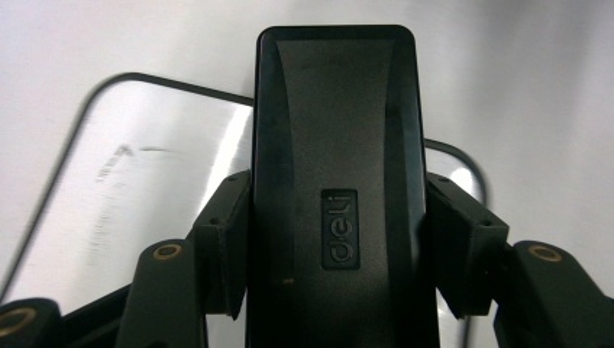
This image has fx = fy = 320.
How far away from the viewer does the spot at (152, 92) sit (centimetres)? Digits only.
13.0
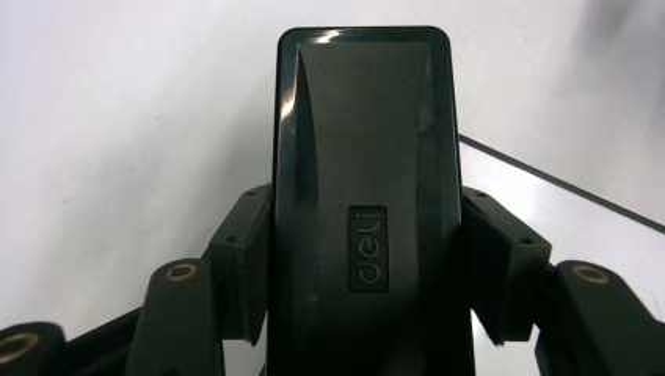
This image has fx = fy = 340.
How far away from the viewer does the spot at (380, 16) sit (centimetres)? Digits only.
18.2
